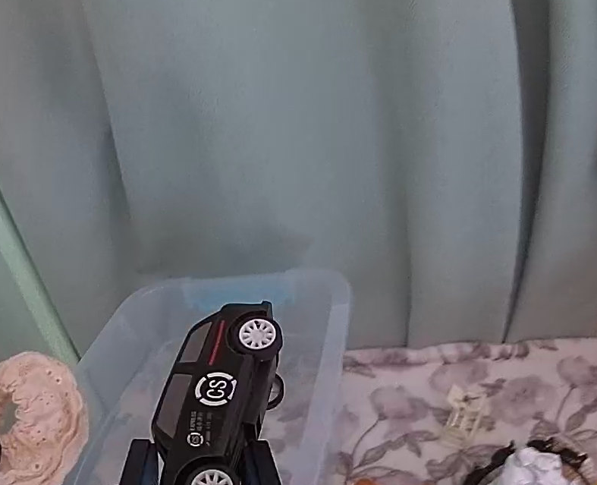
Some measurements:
From the viewpoint of this photo, the point at (20,417) is 165 millimeters away.
The distance between the lens and the point at (589,287) is 429 millimeters.
Seen from the camera, the point at (139,137) lies at a depth of 378 millimeters.
The distance between the lens and the point at (472,195) is 369 millimeters.
In camera coordinates, the point at (347,471) has a depth of 385 millimeters.
Looking through the camera, the point at (23,72) is about 344 millimeters away.
The depth of the point at (356,43) is 345 millimeters.
